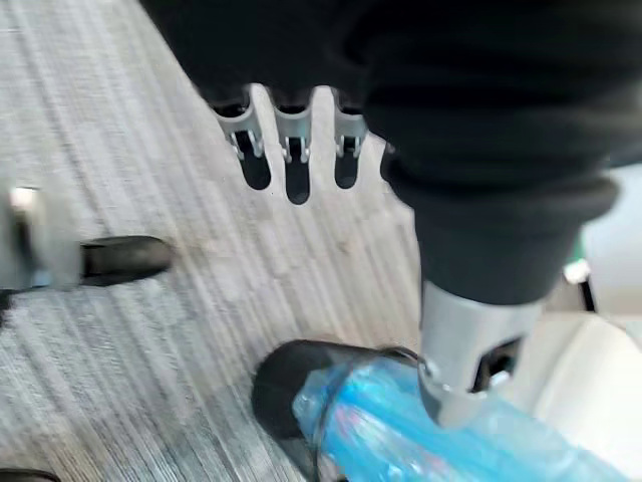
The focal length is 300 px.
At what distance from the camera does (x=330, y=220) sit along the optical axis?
2.158ft

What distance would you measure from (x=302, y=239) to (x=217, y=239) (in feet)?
0.547

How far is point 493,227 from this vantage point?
0.050 metres

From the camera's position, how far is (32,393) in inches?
14.67

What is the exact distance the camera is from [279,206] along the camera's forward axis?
58.9 centimetres

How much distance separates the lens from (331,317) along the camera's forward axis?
63.5 centimetres

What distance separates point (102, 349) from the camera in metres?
0.420

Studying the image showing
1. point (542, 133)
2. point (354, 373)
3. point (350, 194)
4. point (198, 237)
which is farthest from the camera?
point (350, 194)

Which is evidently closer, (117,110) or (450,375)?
(450,375)

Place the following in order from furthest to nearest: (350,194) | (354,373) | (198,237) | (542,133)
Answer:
(350,194) > (198,237) > (354,373) > (542,133)

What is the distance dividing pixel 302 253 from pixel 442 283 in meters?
0.551

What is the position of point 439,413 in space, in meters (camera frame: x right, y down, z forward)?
(0.030, 0.045, 0.082)

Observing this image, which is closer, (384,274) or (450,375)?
(450,375)

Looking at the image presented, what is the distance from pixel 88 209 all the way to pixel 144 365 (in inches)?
9.33

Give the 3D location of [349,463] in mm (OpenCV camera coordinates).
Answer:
(18, 199, 279)

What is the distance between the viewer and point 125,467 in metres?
0.422

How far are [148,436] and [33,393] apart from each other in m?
0.158

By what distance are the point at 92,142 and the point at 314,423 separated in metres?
0.482

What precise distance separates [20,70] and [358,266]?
0.628 metres

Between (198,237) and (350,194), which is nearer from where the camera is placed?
(198,237)

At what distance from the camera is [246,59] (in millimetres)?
61

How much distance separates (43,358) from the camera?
0.383 metres

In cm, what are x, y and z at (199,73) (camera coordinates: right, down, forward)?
(-3.0, -4.0, 6.9)
